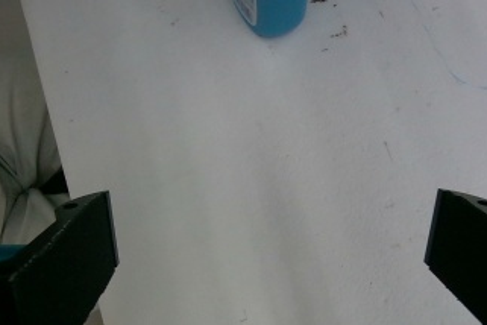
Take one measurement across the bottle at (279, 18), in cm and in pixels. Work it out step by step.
True size ~ 4.4 cm
Edges: (243, 18), (302, 18)
Size in pixels = 302 - 243 = 59 px
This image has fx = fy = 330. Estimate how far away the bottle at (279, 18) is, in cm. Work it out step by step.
Depth = focal length * true size / size in pixels = 330 * 4.4 / 59 = 24.6 cm
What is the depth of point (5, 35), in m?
1.060
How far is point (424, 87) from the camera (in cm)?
24.1
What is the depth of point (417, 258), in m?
0.228
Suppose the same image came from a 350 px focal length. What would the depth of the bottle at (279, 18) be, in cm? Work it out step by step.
Depth = focal length * true size / size in pixels = 350 * 4.4 / 59 = 26.1 cm
